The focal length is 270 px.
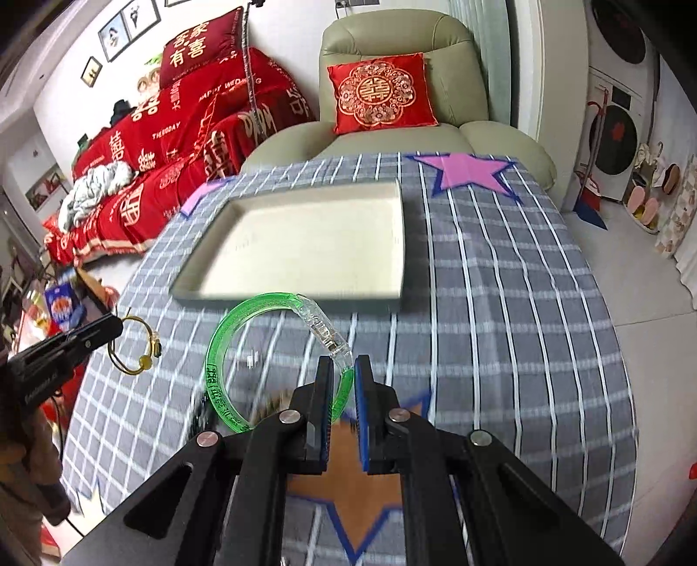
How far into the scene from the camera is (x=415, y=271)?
0.288 meters

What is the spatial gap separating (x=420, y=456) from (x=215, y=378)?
112 mm

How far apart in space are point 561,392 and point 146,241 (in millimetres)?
1815

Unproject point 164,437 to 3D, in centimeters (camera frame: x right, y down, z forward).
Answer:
(-19.3, 15.3, 21.6)

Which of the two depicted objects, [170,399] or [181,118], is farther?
[181,118]

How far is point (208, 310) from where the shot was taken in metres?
0.312

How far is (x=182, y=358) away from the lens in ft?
0.899

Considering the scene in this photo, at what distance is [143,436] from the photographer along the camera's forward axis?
0.218 m

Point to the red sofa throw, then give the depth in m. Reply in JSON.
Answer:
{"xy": [174, 130], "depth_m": 1.265}

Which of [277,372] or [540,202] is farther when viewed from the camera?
[540,202]

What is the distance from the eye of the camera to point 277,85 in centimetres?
115.0

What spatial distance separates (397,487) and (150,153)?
2201 millimetres

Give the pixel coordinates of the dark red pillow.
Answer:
(196, 44)

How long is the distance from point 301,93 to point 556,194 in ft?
5.188

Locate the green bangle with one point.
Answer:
[217, 379]

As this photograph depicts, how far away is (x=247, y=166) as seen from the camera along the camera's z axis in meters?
0.776

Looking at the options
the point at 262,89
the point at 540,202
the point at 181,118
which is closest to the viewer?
the point at 540,202

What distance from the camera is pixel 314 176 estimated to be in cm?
47.1

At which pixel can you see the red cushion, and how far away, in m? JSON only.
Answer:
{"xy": [381, 93], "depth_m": 0.801}

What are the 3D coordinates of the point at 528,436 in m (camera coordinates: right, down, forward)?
(0.157, 0.117, 0.162)

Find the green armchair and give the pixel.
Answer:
[401, 34]

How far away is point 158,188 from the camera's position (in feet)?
3.440
